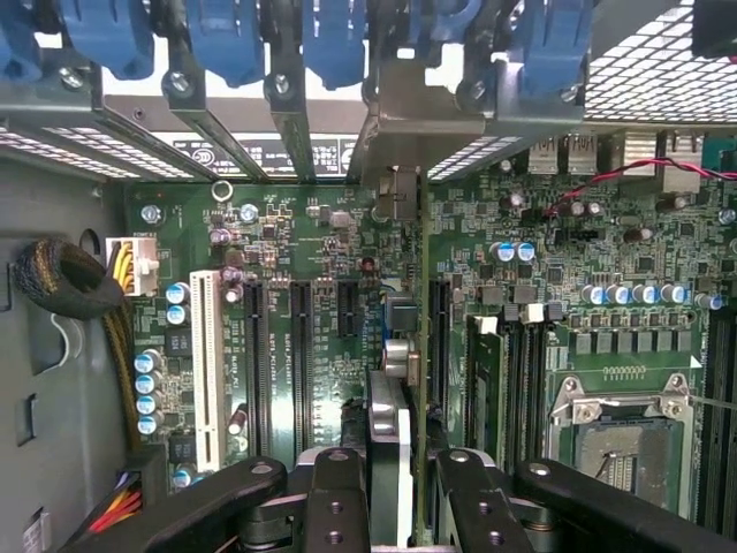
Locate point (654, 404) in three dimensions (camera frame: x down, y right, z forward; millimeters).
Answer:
(61, 142, 222)

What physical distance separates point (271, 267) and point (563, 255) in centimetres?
13.6

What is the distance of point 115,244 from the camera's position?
17.2cm

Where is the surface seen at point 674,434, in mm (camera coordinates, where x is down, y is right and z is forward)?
(77, 154, 225)

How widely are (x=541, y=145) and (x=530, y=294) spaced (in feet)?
0.219

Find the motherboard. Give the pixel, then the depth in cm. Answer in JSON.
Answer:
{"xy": [301, 265], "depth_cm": 20.3}

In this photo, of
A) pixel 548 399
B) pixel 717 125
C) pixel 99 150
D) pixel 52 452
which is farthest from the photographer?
pixel 548 399

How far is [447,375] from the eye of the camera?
8.21 inches

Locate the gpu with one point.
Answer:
(392, 433)

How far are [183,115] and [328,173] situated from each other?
0.105m

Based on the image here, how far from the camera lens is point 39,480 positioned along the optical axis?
0.147 metres

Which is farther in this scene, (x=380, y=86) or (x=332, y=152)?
(x=332, y=152)

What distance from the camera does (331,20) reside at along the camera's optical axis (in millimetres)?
79

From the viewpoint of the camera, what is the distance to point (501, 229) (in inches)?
8.28

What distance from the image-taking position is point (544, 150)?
19.3cm

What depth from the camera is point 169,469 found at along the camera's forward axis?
202 millimetres

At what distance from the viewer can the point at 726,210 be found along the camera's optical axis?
21.9 cm

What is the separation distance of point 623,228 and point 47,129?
8.91 inches
